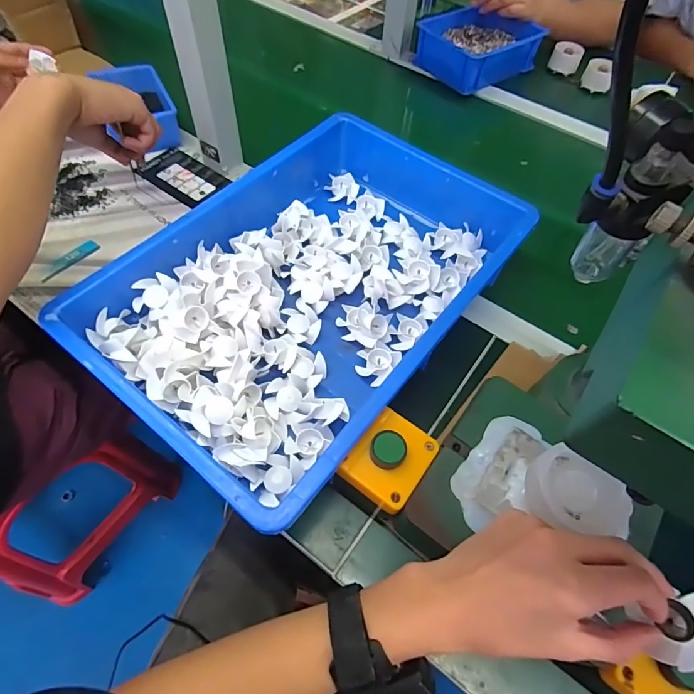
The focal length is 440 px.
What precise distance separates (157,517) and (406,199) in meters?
0.96

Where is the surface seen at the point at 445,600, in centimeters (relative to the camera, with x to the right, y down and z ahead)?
(6.2, 15.8, 27.2)

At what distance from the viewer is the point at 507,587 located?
0.26m

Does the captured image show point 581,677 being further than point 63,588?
No

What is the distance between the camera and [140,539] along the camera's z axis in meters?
1.06

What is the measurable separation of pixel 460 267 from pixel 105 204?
461 mm

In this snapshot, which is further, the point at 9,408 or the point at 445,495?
the point at 9,408

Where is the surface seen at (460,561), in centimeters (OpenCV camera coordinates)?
(7.5, 14.2, 28.9)

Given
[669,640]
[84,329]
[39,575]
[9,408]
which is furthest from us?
[39,575]

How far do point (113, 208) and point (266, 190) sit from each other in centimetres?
21.5

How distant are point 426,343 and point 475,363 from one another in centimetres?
11.0

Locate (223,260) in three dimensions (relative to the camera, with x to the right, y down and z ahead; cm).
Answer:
(-13.2, -9.3, 46.7)

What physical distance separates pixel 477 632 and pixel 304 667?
0.362ft

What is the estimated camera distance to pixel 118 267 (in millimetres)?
415

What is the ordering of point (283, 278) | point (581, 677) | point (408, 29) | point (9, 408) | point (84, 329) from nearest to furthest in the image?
point (581, 677), point (84, 329), point (283, 278), point (9, 408), point (408, 29)

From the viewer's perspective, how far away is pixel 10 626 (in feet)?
3.14

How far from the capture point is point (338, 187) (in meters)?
0.58

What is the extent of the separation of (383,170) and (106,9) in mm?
1313

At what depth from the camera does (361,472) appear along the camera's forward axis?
13.52 inches

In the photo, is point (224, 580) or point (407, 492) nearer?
point (407, 492)

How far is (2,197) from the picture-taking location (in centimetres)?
32.5

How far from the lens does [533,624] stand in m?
0.25

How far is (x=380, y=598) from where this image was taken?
0.29 m
